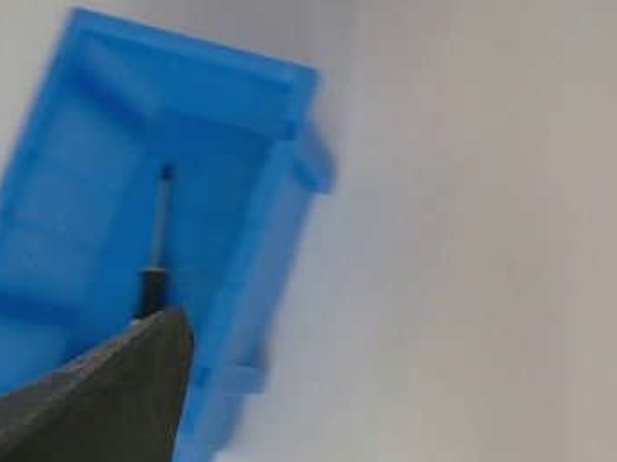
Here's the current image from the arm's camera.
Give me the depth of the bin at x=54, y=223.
approx. 48.5 cm
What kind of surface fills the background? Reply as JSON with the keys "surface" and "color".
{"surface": "plain, smooth surface", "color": "off-white"}
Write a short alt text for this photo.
A blue plastic bin on a pale surface holds a thin tool with a dark handle, with a dark gripper finger in the corner.
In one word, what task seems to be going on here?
Picking
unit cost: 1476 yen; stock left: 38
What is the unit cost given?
1476 yen
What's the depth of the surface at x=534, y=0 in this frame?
approx. 51.4 cm
